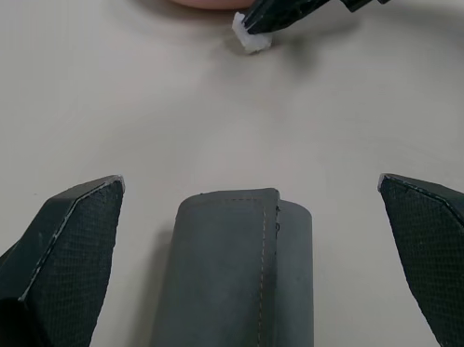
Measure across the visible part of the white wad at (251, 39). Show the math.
Actual span ≈ 3.2 cm
Edge pixels: (232, 25), (266, 49)
Apparent span = √((266 − 232)² + (49 − 25)²) = 42 px
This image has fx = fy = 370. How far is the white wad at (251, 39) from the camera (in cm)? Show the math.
Depth = focal length × actual span / apparent span = 370 × 3.2 / 42 = 28.2 cm
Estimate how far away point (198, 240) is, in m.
0.15
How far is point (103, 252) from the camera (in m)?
0.09
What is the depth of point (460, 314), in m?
0.07
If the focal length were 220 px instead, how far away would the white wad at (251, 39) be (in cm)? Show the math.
Depth = focal length × actual span / apparent span = 220 × 3.2 / 42 = 16.8 cm
